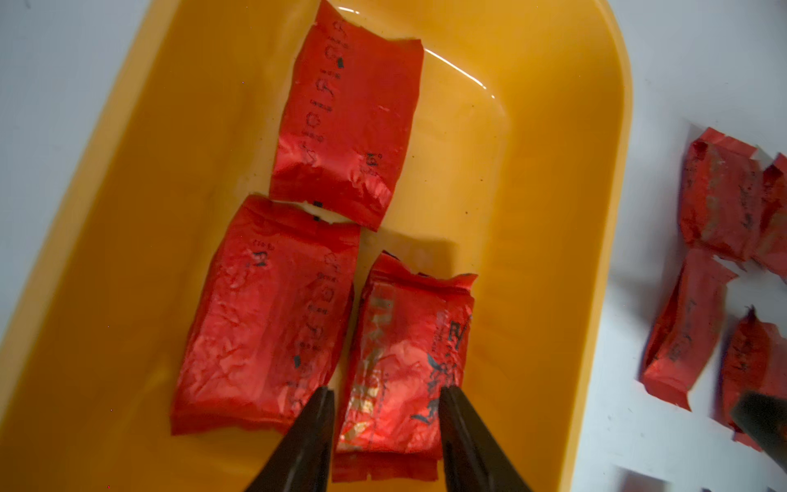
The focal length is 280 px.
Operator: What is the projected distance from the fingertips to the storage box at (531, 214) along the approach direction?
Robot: Roughly 0.074 m ahead of the tips.
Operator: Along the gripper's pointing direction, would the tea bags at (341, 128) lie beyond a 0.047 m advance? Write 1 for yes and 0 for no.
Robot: 1
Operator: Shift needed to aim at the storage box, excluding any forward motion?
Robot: 0.076 m right and 0.034 m up to line up with the storage box.
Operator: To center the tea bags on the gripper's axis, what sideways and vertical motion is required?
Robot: Shift 0.021 m left and 0.075 m up.
